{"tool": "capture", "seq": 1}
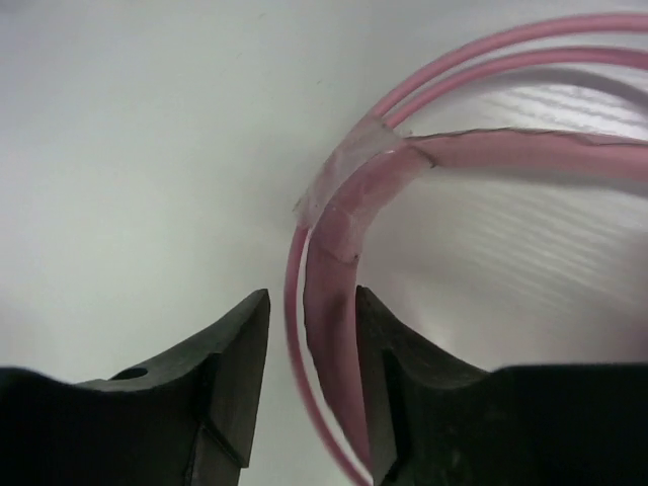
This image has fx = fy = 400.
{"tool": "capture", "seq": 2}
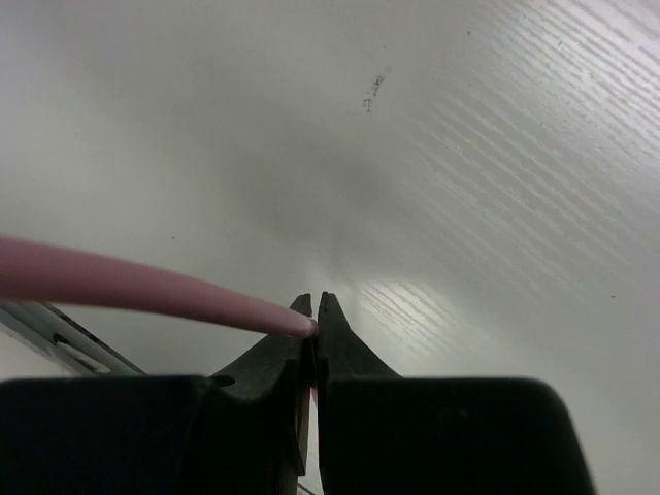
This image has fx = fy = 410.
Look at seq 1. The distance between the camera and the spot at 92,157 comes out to 0.238 m.
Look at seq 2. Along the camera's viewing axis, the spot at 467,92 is 0.144 m out.
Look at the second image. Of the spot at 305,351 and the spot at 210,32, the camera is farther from the spot at 210,32.
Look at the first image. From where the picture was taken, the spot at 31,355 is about 0.287 m away.
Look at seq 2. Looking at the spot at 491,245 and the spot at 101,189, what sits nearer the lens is the spot at 491,245.
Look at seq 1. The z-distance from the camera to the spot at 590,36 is 0.152 m.
